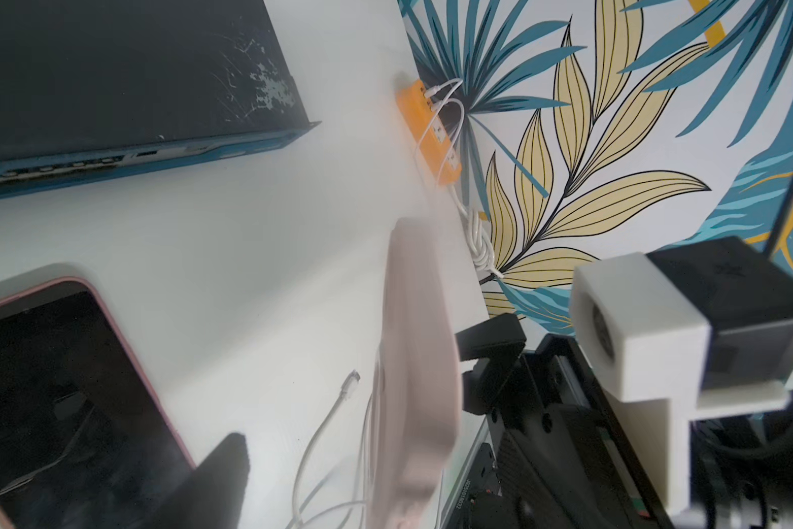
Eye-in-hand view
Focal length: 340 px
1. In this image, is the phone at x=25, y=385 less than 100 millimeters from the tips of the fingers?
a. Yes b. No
b
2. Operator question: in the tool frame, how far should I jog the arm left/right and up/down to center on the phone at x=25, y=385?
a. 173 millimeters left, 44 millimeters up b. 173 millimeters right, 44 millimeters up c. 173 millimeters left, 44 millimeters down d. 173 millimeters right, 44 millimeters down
c
